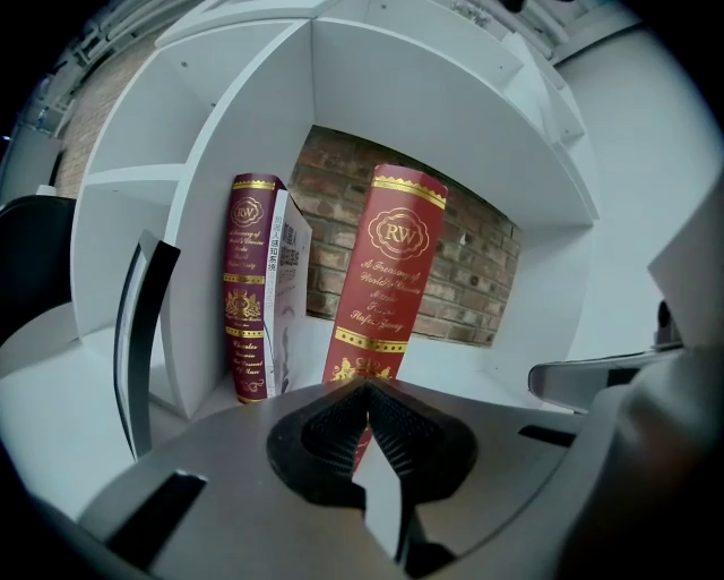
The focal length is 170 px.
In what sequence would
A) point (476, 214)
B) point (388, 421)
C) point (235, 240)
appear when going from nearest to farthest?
point (388, 421) → point (235, 240) → point (476, 214)

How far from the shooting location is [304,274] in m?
0.31

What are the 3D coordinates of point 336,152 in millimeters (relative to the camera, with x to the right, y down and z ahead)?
(-68, -359, 368)

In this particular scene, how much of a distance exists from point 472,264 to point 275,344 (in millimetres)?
569

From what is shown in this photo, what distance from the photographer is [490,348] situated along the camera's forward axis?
49.5cm

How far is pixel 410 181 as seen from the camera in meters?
0.10

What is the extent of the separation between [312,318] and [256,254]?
0.24m

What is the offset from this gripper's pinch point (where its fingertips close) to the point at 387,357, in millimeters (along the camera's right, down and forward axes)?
(9, -9, 1)

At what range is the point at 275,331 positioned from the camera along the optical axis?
0.553 feet

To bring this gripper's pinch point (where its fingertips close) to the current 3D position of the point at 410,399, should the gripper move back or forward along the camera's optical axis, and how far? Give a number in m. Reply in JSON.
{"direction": "back", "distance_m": 0.030}

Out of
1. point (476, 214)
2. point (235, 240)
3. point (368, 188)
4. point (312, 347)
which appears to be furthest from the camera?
point (476, 214)

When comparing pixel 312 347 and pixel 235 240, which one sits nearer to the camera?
pixel 235 240

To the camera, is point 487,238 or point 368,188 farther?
point 487,238

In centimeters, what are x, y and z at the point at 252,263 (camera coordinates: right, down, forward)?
(-10.9, -2.8, 15.2)

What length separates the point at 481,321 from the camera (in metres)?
0.54

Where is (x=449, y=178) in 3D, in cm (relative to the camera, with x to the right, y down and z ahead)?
(26.2, -34.1, 42.9)

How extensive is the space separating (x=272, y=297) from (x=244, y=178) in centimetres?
12.6

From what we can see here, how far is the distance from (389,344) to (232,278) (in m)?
0.16

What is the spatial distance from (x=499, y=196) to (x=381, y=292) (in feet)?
1.63

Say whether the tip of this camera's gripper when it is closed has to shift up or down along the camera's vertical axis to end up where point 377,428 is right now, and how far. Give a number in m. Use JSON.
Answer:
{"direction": "down", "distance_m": 0.036}

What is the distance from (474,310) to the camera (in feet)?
1.73

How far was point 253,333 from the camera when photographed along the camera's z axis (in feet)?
0.54

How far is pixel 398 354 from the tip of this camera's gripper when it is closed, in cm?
2.0

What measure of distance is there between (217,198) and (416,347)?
0.47m

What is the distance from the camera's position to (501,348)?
45.7 centimetres

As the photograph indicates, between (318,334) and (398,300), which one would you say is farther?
(318,334)

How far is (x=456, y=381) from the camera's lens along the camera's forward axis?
0.38 metres
